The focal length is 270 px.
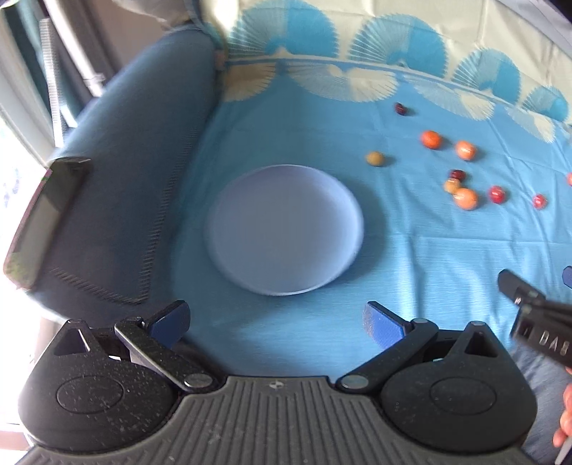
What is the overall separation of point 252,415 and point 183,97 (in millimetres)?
484

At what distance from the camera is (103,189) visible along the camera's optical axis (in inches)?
10.03

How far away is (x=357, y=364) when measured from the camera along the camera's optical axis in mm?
275

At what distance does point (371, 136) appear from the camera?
1.461ft

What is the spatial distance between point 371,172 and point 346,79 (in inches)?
11.89

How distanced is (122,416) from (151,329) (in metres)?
0.054

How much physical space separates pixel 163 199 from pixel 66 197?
150mm

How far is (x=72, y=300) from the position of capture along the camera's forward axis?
0.198 m

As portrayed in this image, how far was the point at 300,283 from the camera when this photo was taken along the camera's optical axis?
0.313 m

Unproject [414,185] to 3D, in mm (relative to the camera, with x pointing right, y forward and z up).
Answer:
(220, 385, 86)

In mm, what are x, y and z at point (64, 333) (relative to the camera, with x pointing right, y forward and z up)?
(-81, 71, -36)

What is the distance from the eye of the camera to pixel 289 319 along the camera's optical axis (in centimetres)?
30.5

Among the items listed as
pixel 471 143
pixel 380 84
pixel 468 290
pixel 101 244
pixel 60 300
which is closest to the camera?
pixel 60 300

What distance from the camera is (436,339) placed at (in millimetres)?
82

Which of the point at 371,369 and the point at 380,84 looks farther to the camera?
the point at 380,84

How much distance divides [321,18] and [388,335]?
0.653m

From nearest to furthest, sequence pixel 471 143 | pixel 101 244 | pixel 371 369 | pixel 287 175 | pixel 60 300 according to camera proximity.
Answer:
pixel 371 369 < pixel 60 300 < pixel 101 244 < pixel 287 175 < pixel 471 143

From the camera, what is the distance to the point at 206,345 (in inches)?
11.58

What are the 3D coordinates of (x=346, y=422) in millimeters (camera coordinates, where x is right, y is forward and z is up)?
(15, 46, -39)

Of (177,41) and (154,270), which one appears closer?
(154,270)

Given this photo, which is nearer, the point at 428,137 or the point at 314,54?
the point at 428,137

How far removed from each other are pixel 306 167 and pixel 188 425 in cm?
37.2

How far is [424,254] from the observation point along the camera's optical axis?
0.327 metres
